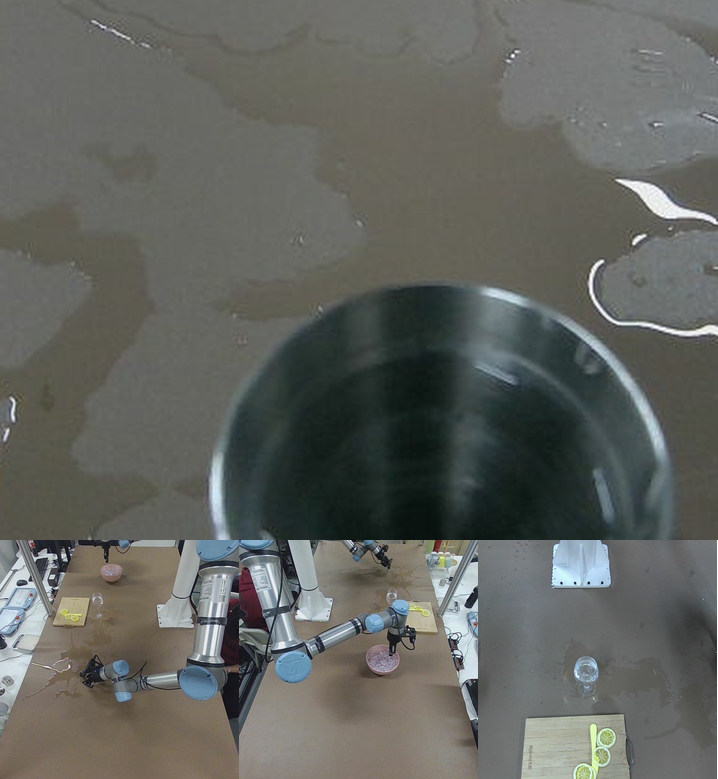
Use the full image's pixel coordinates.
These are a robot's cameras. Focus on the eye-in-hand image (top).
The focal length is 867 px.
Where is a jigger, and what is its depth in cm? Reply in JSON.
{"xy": [441, 459], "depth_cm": 11.8}
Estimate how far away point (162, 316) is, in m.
0.248
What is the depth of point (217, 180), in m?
0.286
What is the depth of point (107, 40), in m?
0.344
